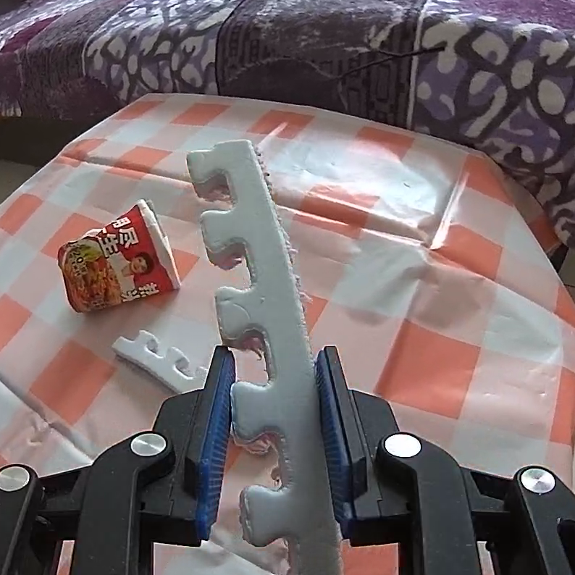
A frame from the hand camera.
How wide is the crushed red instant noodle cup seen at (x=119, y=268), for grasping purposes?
Approximately 6.0 cm.
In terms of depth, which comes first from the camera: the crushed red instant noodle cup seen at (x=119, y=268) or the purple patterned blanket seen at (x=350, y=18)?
The crushed red instant noodle cup.
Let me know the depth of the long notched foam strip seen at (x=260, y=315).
Approximately 11.9 cm.
